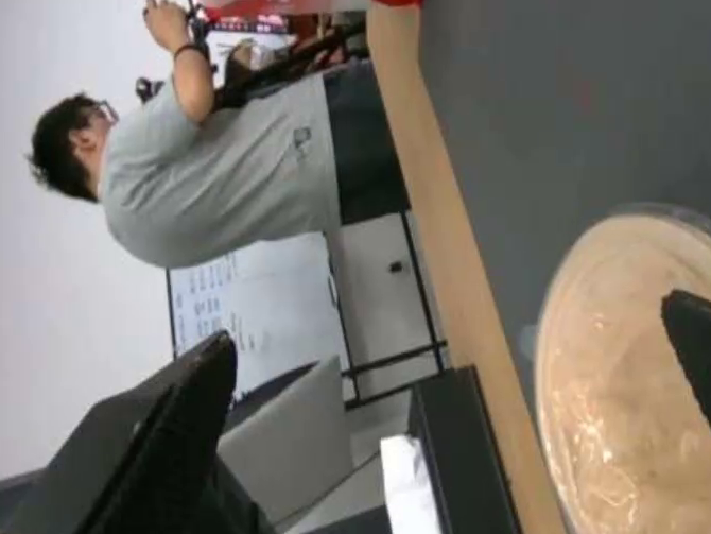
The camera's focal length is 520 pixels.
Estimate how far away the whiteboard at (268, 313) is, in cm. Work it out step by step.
True size: about 95.8 cm
Edges: (173, 338), (338, 296)
Size in pixels = sqrt((338 - 173)^2 + (338 - 296)^2) = 170 px
Distance from the camera = focal length * true size / size in pixels = 520 * 95.8 / 170 = 293.0 cm
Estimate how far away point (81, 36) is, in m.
3.715
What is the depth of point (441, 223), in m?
0.819
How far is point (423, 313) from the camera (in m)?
3.519
